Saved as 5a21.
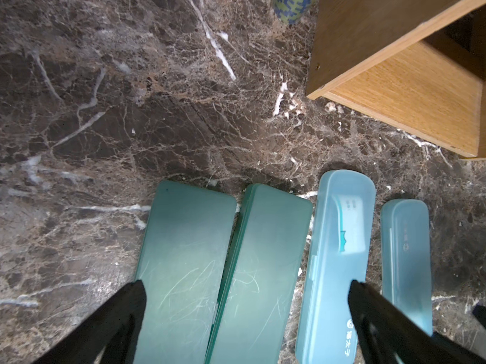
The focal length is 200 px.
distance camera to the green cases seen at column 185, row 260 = 17.1 cm
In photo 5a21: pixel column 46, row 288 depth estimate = 16.7 cm
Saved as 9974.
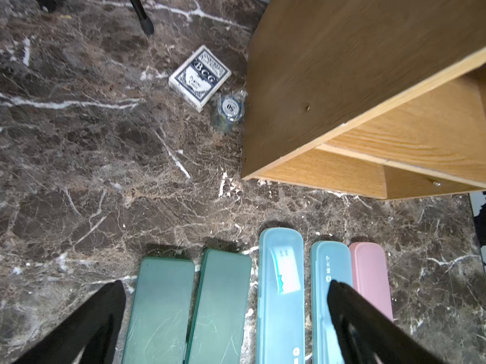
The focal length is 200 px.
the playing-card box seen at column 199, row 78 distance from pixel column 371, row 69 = 26.2 cm
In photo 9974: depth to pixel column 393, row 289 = 42.6 cm
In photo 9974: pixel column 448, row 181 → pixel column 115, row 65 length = 55.0 cm
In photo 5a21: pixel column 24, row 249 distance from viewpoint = 16.2 cm
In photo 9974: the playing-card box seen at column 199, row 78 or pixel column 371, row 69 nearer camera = pixel column 371, row 69
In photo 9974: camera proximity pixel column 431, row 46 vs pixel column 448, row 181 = pixel column 431, row 46
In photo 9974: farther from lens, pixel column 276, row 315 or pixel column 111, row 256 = pixel column 276, row 315
